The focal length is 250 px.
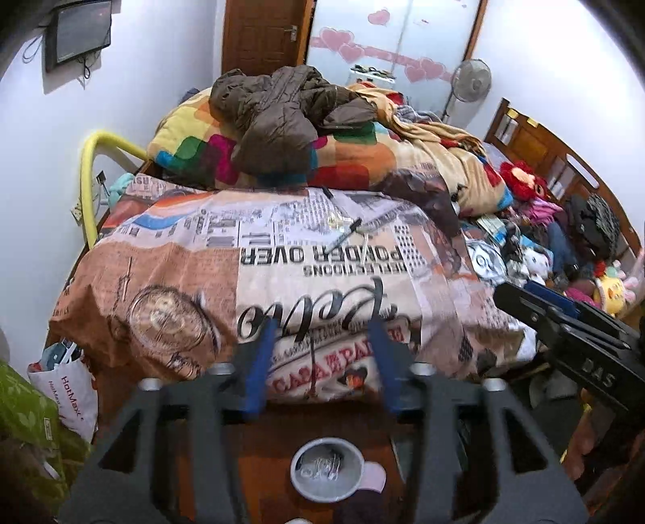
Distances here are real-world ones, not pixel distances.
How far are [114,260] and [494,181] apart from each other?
121.7 cm

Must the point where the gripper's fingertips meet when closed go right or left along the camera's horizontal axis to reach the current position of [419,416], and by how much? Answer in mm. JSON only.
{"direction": "right", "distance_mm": 29}

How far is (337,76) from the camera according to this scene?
1734 mm

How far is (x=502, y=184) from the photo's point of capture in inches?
31.74

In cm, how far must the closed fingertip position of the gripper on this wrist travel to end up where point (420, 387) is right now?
7.1

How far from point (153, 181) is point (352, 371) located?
2.428 ft

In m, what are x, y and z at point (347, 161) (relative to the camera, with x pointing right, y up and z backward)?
(0.070, 0.276, -0.658)

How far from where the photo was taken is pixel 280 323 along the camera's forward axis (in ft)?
1.296

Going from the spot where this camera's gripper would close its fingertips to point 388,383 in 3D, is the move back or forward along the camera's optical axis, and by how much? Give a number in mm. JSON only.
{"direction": "back", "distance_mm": 61}

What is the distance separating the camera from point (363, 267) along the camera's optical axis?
1.559 ft

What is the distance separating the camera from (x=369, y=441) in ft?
2.100

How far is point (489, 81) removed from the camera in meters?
1.251

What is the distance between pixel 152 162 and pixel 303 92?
1.728ft

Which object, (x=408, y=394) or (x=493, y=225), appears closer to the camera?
(x=408, y=394)

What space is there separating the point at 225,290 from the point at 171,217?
229mm

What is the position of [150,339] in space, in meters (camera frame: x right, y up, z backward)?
(-0.270, -0.125, -0.307)

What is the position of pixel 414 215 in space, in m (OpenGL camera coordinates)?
(0.238, 0.116, -0.607)

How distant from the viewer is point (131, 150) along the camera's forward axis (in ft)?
3.320

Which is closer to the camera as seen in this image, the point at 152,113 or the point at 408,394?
the point at 408,394

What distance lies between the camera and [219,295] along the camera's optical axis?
0.394 meters

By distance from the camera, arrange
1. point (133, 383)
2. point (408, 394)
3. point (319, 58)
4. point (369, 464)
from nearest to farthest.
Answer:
1. point (408, 394)
2. point (133, 383)
3. point (369, 464)
4. point (319, 58)

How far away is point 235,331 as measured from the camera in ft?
1.215

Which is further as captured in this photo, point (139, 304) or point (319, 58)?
point (319, 58)

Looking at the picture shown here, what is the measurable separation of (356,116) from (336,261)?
466mm

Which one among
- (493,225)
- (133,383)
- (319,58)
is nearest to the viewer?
(133,383)

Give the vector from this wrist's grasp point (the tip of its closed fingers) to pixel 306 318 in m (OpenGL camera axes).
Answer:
(-0.026, -0.061, -0.270)

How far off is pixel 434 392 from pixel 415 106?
2591 millimetres
